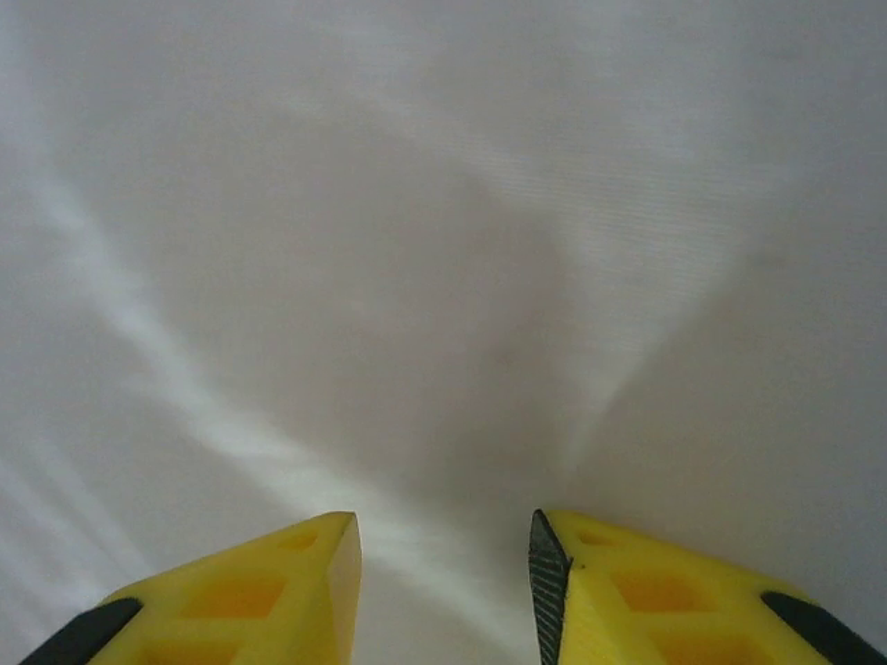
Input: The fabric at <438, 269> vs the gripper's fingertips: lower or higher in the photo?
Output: higher
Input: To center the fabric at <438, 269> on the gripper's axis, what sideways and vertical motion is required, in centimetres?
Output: left 0.1 cm / up 4.0 cm
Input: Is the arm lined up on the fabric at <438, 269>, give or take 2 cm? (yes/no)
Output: no
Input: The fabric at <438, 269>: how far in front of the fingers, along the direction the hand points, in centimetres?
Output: about 2.4 cm
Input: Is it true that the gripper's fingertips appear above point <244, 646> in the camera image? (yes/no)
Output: yes
